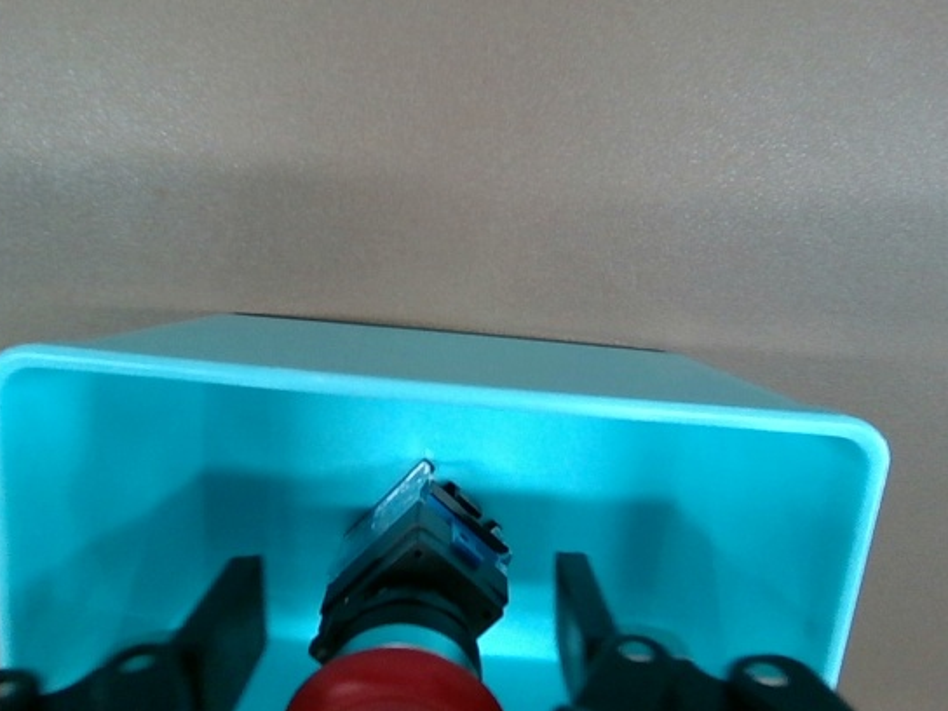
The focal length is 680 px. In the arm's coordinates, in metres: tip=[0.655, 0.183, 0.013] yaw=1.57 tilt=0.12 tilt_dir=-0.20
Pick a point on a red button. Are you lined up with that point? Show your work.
Red button: at (398, 701)
Where the gripper would land: (417, 539)
Gap right in the picture ≈ 0.004 m
Gap up in the picture ≈ 0.018 m, ignoring height (the point only appears below the landing spot because of the viewpoint)
Picture right, in the arm's axes = (cos(yaw), sin(yaw)) = (cos(1.57), sin(1.57)) = (0.001, 1.000)
Picture up, in the arm's axes = (-sin(yaw), cos(yaw)) = (-1.000, 0.001)
Move = gap right × picture right + gap up × picture up = 0.004 × (0.001, 1.000) + 0.018 × (-1.000, 0.001) = (-0.018, 0.004) m
New position = tip + move = (0.655, 0.183) + (-0.018, 0.004) = (0.637, 0.187) m
Distance to move = √((-0.018)² + 0.004²) = 0.018 m
Lined up (within 0.02 m)? 0.018 < 0.02, so yes
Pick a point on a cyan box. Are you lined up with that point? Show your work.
Cyan box: at (415, 382)
Where the gripper would land: (417, 539)
Gap right in the picture ≈ 0.007 m
Gap up in the picture ≈ 0.064 m
Picture right, in the arm's axes = (cos(yaw), sin(yaw)) = (cos(1.57), sin(1.57)) = (0.001, 1.000)
Picture up, in the arm's axes = (-sin(yaw), cos(yaw)) = (-1.000, 0.001)
Move = gap right × picture right + gap up × picture up = 0.007 × (0.001, 1.000) + 0.064 × (-1.000, 0.001) = (-0.064, 0.007) m
New position = tip + move = (0.655, 0.183) + (-0.064, 0.007) = (0.591, 0.190) m
Distance to move = √((-0.064)² + 0.007²) = 0.064 m
Lined up (within 0.02 m)? 0.064 ≥ 0.02, so no
